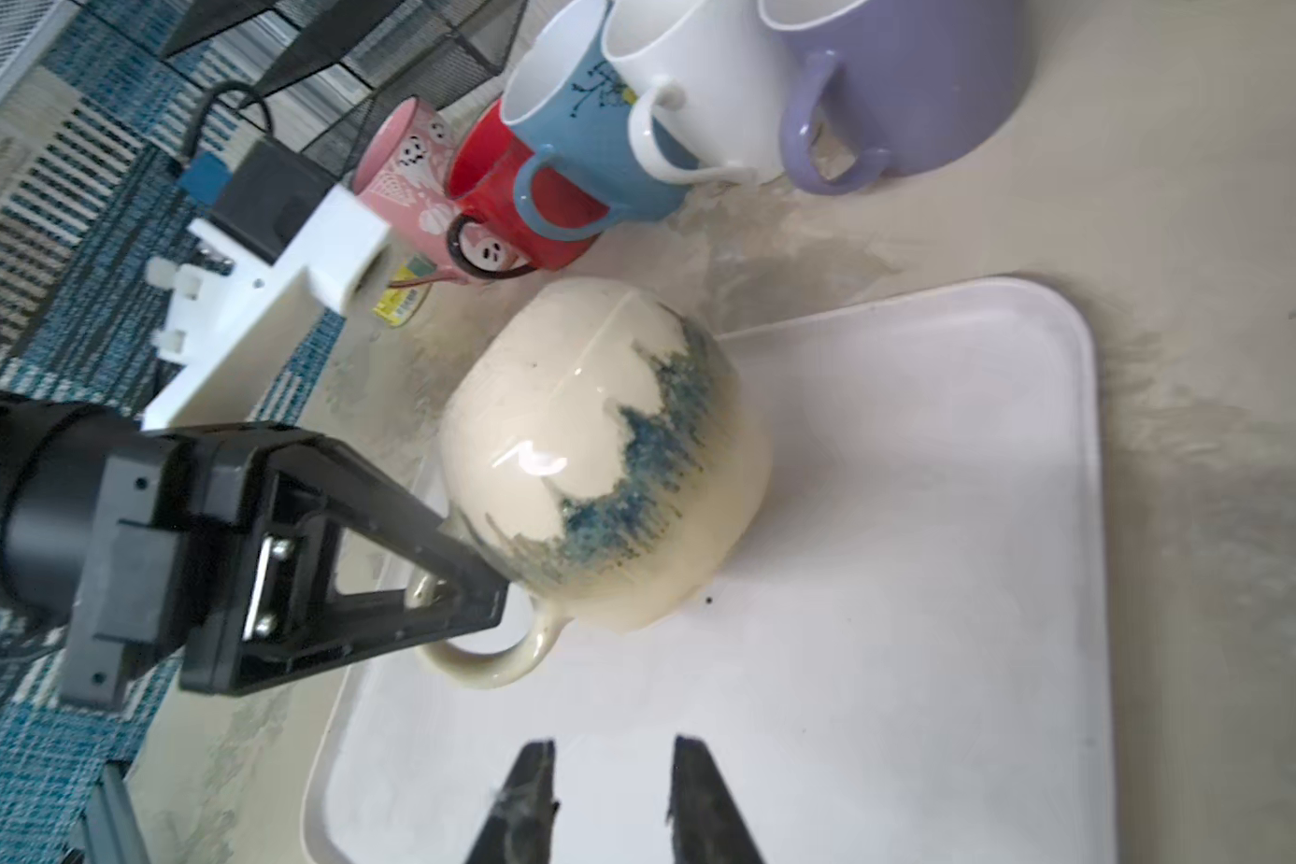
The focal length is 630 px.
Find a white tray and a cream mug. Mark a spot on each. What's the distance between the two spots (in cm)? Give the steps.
White tray: at (881, 667), depth ≈ 20.2 cm
Cream mug: at (607, 453), depth ≈ 16.8 cm
Gap in the image plane ≈ 11.0 cm
Depth gap = 20.2 − 16.8 = 3.4 cm
Straight-line distance = √(gap in the image plane² + depth gap²) = √(11.0² + 3.4²) = 11.5 cm
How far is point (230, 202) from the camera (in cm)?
18.4
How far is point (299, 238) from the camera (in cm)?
18.7
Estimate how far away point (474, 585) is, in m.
0.20
